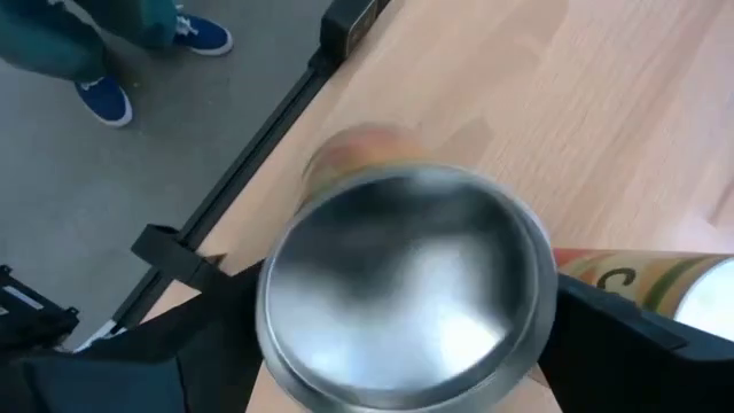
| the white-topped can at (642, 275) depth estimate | 12 cm |
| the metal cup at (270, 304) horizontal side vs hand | left |
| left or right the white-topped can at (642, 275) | right |
